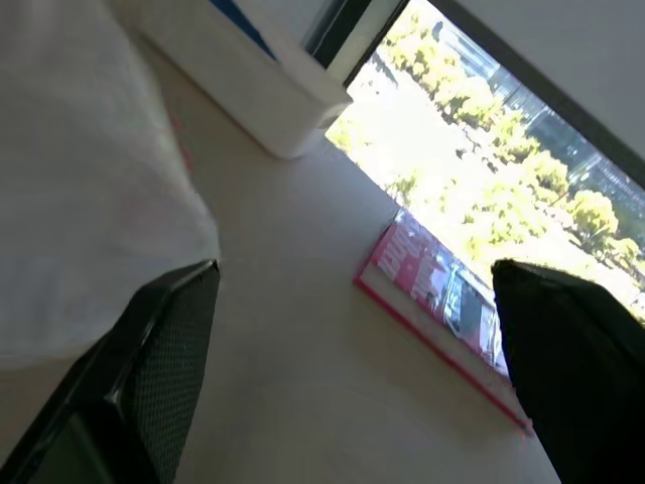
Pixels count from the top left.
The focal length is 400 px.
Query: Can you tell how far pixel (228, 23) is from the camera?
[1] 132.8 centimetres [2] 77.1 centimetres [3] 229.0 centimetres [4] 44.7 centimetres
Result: 4
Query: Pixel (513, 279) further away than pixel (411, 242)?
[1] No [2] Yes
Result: 1
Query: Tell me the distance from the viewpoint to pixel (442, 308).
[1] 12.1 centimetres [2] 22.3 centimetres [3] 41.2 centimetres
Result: 3
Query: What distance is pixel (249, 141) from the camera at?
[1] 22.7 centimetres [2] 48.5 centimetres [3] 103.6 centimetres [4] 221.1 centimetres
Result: 2
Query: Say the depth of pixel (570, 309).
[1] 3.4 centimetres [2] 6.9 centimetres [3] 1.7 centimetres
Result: 2
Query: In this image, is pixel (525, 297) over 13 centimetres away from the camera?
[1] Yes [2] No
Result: 2
